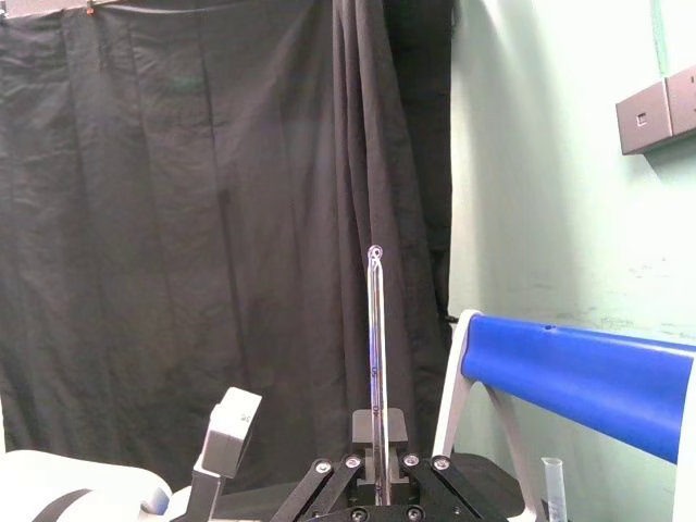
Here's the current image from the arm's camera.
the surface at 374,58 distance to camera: 0.938 m
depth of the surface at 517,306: 1.062 m
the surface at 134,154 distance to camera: 1.175 m
